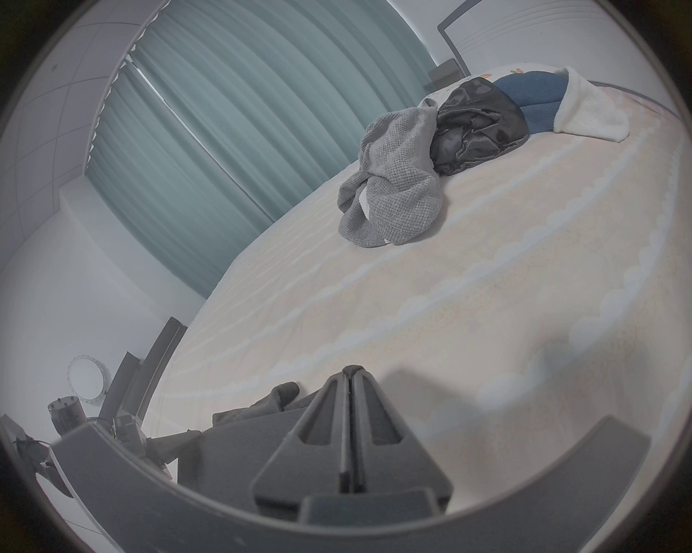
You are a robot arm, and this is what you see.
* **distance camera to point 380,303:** 0.158 m
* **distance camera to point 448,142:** 0.206 m
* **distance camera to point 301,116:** 0.998 m
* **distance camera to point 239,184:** 1.278 m
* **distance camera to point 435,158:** 0.226 m
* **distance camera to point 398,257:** 0.184 m
